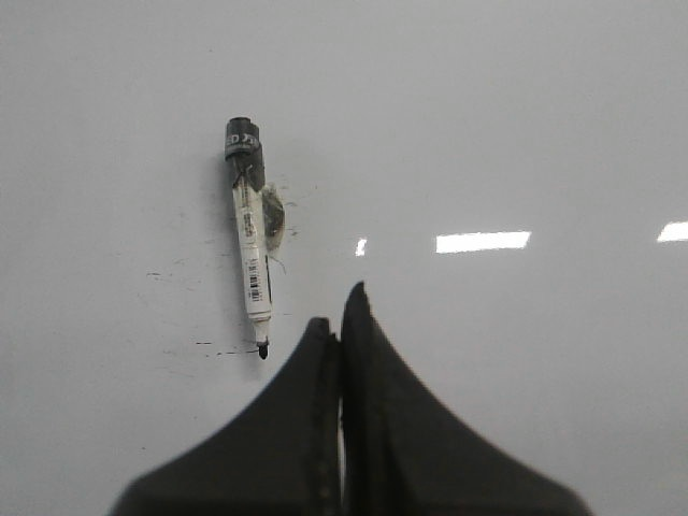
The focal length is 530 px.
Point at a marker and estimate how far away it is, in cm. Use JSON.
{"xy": [249, 242], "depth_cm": 29.7}
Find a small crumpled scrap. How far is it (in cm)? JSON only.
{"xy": [274, 220], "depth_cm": 31.2}
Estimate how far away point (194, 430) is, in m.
0.306
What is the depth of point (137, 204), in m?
0.322
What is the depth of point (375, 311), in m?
0.320
